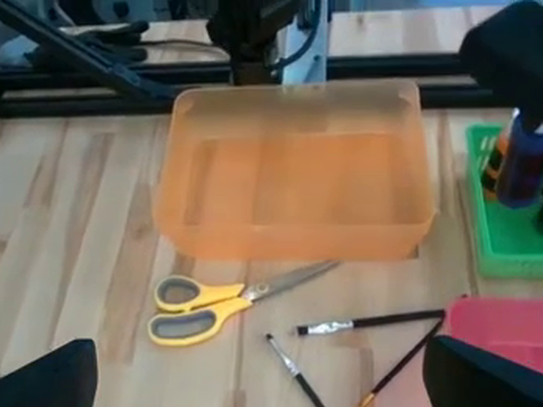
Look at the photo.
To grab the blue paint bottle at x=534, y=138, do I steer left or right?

right

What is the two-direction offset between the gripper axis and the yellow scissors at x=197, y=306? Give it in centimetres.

left: 3.6 cm / down: 14.4 cm

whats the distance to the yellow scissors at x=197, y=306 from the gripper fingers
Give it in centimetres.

38.6 cm

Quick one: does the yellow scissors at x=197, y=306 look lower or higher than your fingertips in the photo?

higher

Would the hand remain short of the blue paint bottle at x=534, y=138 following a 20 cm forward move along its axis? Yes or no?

yes

